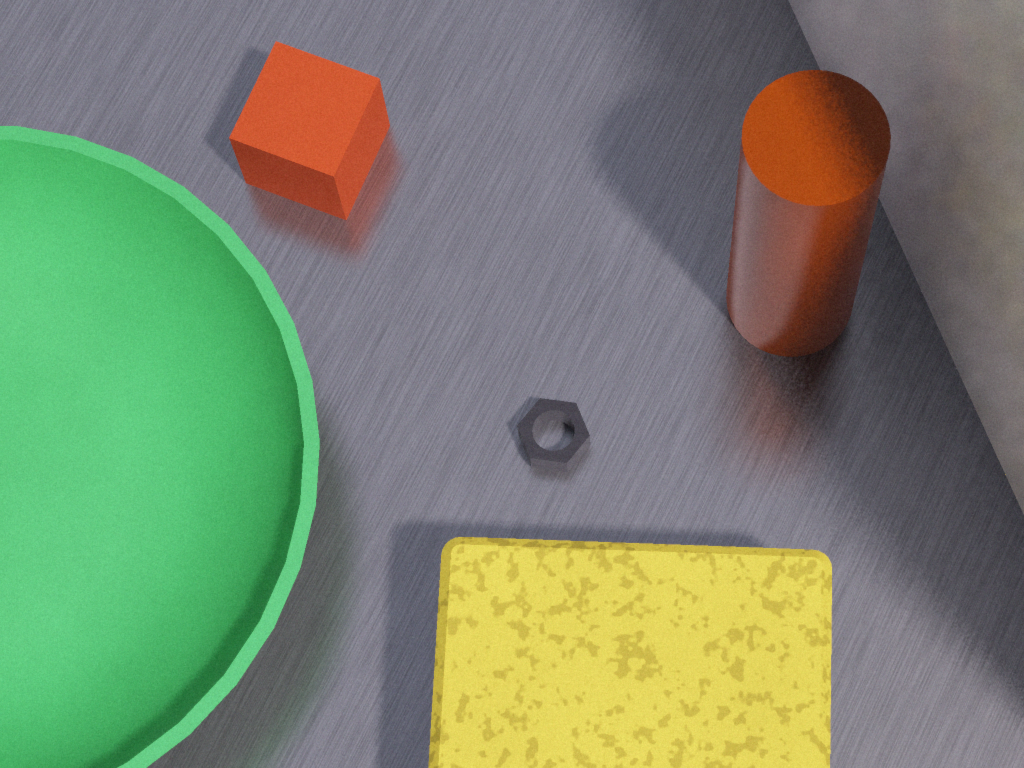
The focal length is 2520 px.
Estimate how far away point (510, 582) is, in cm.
46.7
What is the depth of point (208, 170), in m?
0.535
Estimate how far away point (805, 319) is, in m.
0.495
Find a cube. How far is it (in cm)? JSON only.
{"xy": [310, 130], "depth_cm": 51.2}
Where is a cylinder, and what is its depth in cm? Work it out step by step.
Location: (804, 209)
Edges: (736, 197), (870, 229)
Size in pixels = sqrt((870 - 736)^2 + (229 - 197)^2) = 138 px
True size: about 2.6 cm
Distance from the camera = focal length * true size / size in pixels = 2520 * 2.6 / 138 = 47.5 cm
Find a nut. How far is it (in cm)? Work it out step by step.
Location: (545, 415)
Edges: (539, 399), (568, 471)
Size in pixels = sqrt((568 - 539)^2 + (471 - 399)^2) = 78 px
True size: about 1.6 cm
Distance from the camera = focal length * true size / size in pixels = 2520 * 1.6 / 78 = 51.7 cm
